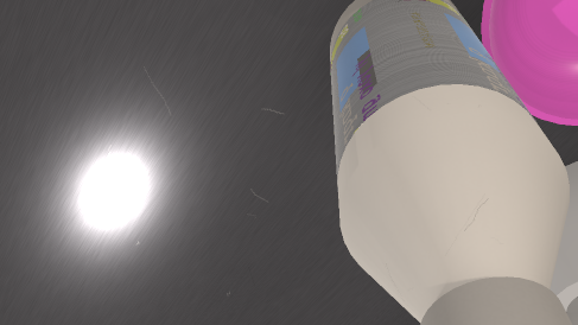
| closest to lens, the bottle @ (451, 195) or pixel (202, 312) | The bottle @ (451, 195) |
| spatial distance pixel (234, 127) to the bottle @ (451, 195) | 165 mm |
| depth gap pixel (37, 314) vs pixel (11, 203) | 47 mm |
| camera-nearest of pixel (99, 146) and pixel (532, 18) | Pixel (532, 18) |
